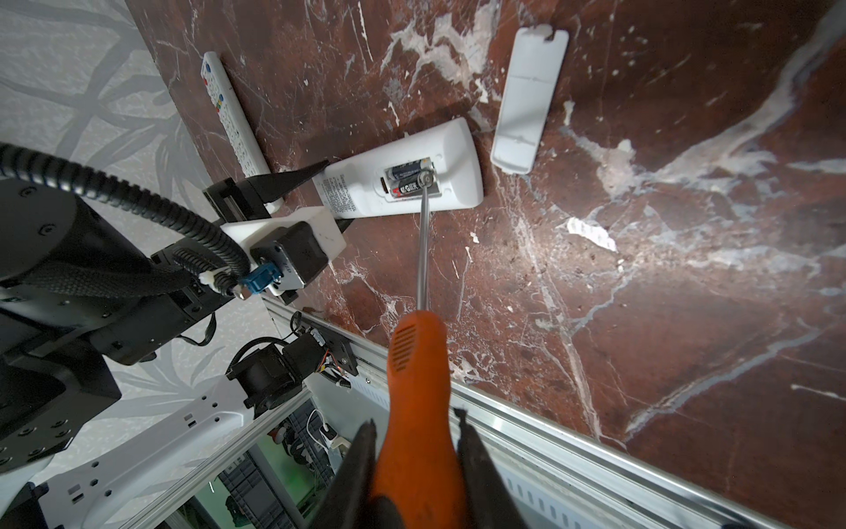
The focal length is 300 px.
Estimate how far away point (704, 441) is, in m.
0.163
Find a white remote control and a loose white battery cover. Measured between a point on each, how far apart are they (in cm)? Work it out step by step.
White remote control: at (453, 151), depth ≈ 17.4 cm
Loose white battery cover: at (527, 96), depth ≈ 14.9 cm
Difference in the image plane ≈ 3.8 cm
Depth difference = 17.4 - 14.9 = 2.5 cm
Distance = √(difference in the image plane² + depth difference²) = √(3.8² + 2.5²) = 4.5 cm
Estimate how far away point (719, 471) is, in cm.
16.4
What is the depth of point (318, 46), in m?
0.239
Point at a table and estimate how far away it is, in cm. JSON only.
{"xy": [686, 321], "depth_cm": 14.5}
